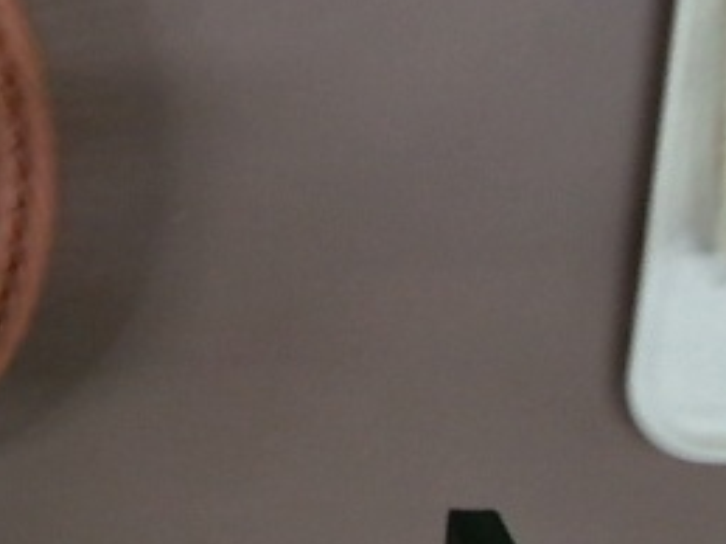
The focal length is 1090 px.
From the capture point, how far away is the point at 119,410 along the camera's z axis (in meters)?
0.441

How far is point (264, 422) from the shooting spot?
446mm

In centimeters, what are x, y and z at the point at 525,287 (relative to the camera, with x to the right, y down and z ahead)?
(6.1, 0.5, 43.2)

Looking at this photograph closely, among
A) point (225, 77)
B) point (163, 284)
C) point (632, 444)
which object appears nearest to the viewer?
point (225, 77)

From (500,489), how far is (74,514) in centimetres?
17.7

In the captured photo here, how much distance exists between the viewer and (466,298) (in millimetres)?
433

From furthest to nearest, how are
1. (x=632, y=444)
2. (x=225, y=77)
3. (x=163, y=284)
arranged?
1. (x=632, y=444)
2. (x=163, y=284)
3. (x=225, y=77)

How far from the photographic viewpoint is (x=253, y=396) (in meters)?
0.442

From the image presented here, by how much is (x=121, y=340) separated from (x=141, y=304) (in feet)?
0.058

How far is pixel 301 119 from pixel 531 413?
15.0cm

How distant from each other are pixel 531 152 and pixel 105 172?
161mm

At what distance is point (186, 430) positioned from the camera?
1.462 ft

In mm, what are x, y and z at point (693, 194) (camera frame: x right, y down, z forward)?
(120, -29, 420)

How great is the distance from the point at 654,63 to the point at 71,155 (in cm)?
21.8

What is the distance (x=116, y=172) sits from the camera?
1.336 feet

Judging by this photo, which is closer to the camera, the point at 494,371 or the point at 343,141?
the point at 343,141

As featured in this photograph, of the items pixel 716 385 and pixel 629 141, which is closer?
pixel 629 141

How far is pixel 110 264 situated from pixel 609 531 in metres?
0.230

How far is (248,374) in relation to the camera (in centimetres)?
43.9

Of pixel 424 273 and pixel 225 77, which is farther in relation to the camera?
pixel 424 273

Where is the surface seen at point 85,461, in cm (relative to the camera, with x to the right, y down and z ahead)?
(-11.6, 7.8, 44.8)

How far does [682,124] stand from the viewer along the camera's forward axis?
411mm

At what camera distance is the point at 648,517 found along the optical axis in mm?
469
